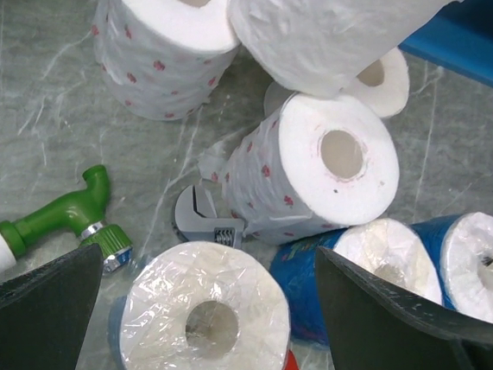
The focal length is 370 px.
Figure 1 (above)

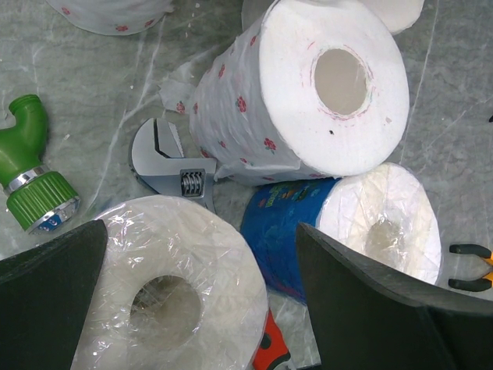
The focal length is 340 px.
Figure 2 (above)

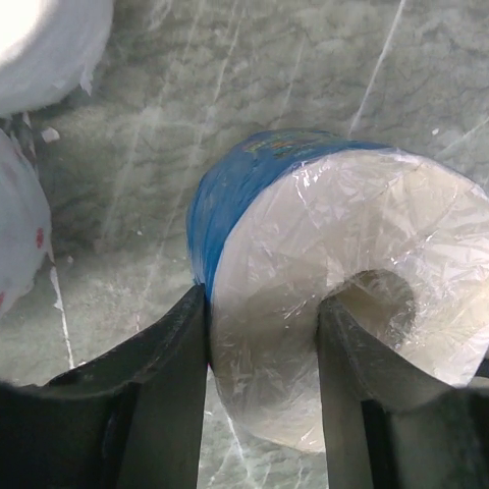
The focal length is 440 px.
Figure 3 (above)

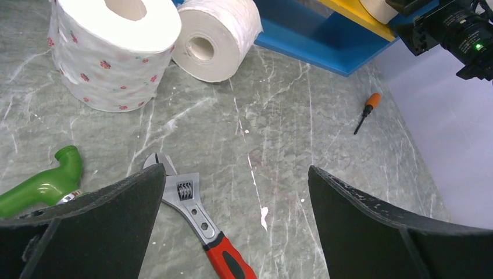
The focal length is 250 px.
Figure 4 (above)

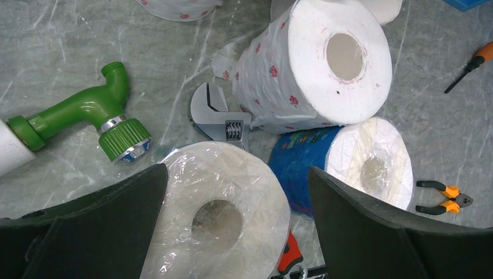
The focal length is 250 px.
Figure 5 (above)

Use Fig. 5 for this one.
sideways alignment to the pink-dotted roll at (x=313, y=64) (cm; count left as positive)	-5.6
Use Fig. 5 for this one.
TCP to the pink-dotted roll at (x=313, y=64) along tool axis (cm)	8.3
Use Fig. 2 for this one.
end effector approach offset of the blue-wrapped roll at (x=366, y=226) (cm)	3.6
